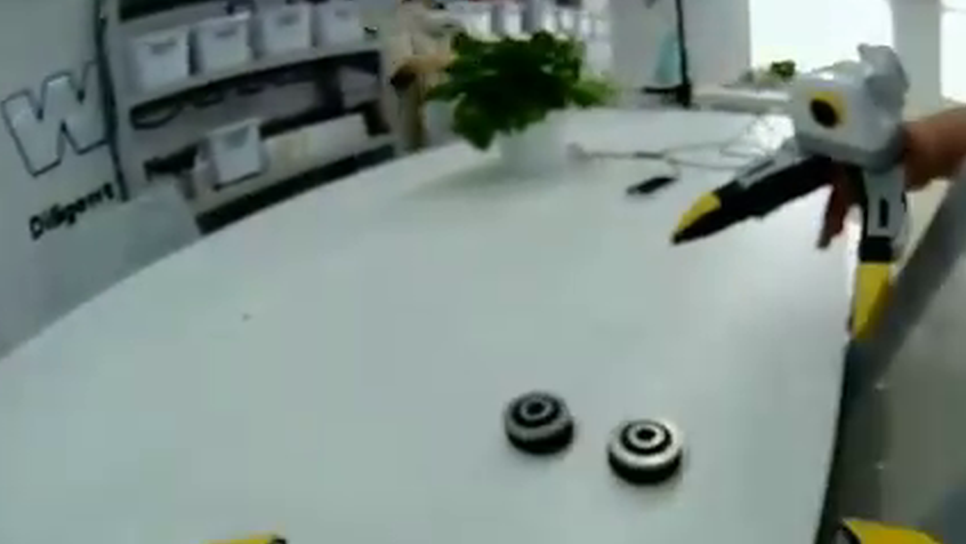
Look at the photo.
width of the small metal wheel at [537, 421] in scene (cm): 4.0
camera-to-small metal wheel at [537, 421] distance (cm): 29.0
